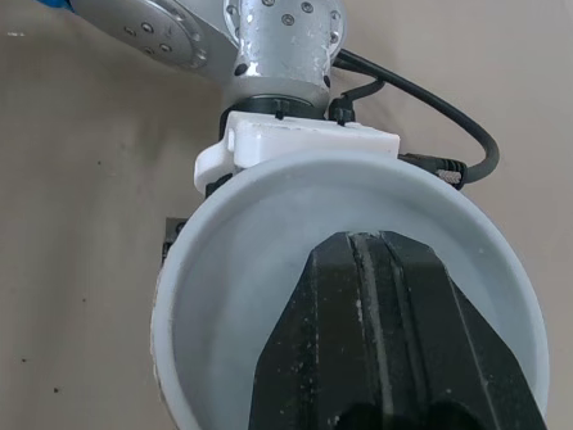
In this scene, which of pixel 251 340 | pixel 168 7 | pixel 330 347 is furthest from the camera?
pixel 168 7

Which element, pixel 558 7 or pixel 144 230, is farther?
pixel 558 7

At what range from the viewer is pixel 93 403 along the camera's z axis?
199mm

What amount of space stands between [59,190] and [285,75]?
0.117m

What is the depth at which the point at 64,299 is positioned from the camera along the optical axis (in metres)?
0.213

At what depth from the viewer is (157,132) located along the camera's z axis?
0.251m

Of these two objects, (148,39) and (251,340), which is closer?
(251,340)

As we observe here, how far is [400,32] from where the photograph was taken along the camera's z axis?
30.1 cm

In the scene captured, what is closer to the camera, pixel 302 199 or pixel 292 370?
pixel 292 370

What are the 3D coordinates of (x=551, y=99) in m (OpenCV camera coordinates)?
(0.167, -0.073, 0.302)

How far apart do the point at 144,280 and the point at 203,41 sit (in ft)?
0.341

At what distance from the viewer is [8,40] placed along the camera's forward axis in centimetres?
26.0

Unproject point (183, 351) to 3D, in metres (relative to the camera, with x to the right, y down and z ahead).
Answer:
(-0.017, 0.022, 0.084)

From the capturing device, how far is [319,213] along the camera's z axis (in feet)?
0.341

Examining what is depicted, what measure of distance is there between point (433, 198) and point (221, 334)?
0.049 metres

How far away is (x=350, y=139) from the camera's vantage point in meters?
0.143

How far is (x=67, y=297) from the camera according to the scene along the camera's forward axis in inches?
8.42

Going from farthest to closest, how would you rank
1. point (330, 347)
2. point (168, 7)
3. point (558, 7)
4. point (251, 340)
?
point (558, 7) → point (168, 7) → point (251, 340) → point (330, 347)

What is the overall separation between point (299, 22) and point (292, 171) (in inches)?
4.83

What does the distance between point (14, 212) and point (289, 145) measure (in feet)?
0.480

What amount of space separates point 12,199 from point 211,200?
171 millimetres

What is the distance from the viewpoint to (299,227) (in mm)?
103

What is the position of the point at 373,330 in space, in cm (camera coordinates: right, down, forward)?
(1.1, 1.5, 6.4)
